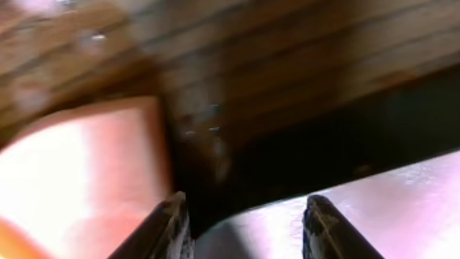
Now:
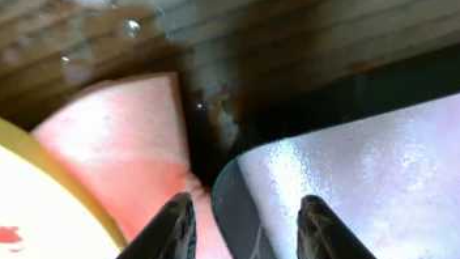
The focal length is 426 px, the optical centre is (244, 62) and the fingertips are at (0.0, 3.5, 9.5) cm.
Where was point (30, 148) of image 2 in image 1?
out of view
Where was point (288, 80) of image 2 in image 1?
[301, 99]
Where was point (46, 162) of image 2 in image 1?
out of view
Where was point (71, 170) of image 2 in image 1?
[16, 234]
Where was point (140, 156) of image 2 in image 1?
[103, 215]
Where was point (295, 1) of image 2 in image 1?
out of view
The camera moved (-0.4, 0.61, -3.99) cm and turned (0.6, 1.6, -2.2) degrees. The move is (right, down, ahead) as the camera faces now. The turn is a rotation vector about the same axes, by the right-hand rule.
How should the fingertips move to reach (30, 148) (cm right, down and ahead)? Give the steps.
Match in image 1: out of view, so can't triangulate
Depth ~ 14.7 cm
Right of the camera = (x - centre x) * depth / focal length = (30 - 244) * 14.7 / 426 = -7.4 cm
Down from the camera = (y - centre y) * depth / focal length = (148 - 62) * 14.7 / 426 = 3.0 cm
Offset = (right, down, depth) - fingertips = (-7.4, 3.0, 14.7) - (0.0, 3.5, 9.5) = (-7.4, -0.5, 5.2) cm
Between the fingers? no
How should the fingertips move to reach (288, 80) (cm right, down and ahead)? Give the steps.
Match in image 1: (301, 99)
Lens distortion: small
With the camera's turn undone = (301, 99) rotated by (-0.6, -1.6, 2.2) degrees = (287, 105)
Disparity in y = 105 - 80 = 25 px
Pixels from centre = 105 - 62 = 43 px
Depth = (focal length * move down - pixels from centre * move ahead) / disparity = (426 * 0.61 - 43 * (-3.99)) / 25 = (259.86 - (-171.57)) / 25 = 431.43 / 25 = 17.3 cm
Right of the camera = (x - centre x) * depth / focal length = (288 - 244) * 17.3 / 426 = 1.8 cm
Down from the camera = (y - centre y) * depth / focal length = (80 - 62) * 17.3 / 426 = 0.7 cm
Offset = (right, down, depth) - fingertips = (1.8, 0.7, 17.3) - (0.0, 3.5, 9.5) = (1.8, -2.8, 7.8) cm
Between the fingers? no
